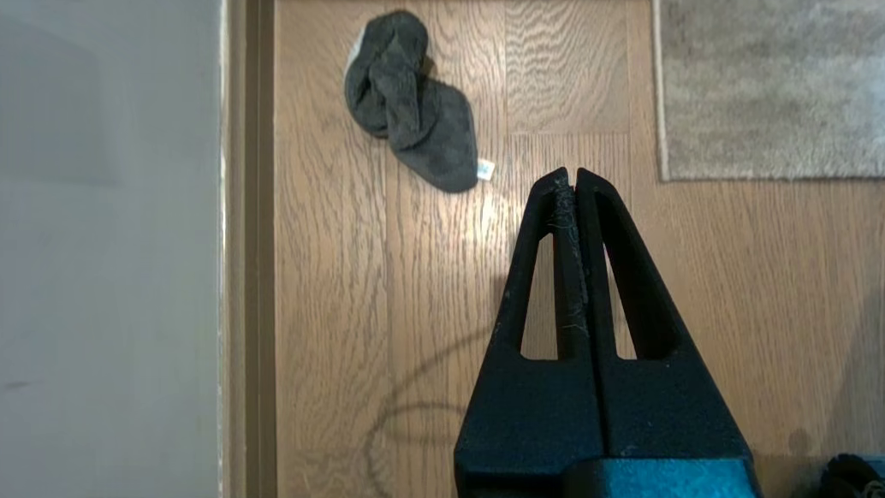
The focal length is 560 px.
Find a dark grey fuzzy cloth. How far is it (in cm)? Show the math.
Position in the image: (407, 108)
Edges: (364, 30), (458, 191)
Span in the image = √((458 − 364)² + (191 − 30)²) = 186 px
Real span ≈ 17.8 cm
Depth = focal length × real span ÷ span in the image = 560 × 17.8 ÷ 186 = 53.6 cm
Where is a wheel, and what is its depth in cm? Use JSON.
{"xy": [864, 480], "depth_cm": 50.3}
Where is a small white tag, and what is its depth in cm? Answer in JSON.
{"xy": [487, 165], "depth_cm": 58.5}
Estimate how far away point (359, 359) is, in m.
0.580
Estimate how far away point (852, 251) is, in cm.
58.5
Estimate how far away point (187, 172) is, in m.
0.456
